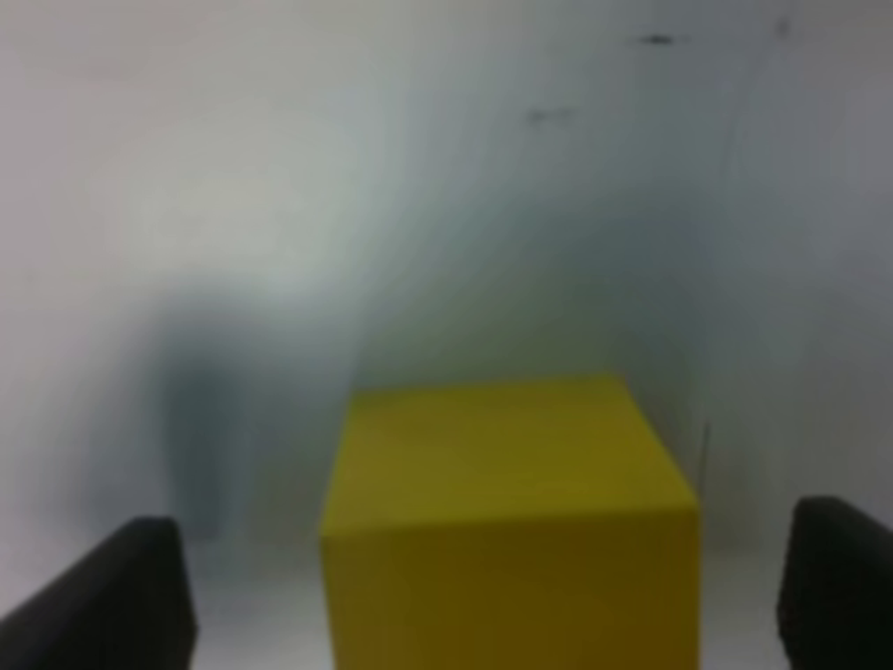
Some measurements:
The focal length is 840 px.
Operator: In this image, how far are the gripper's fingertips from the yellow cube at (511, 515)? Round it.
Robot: Around 4 centimeters to the yellow cube at (511, 515).
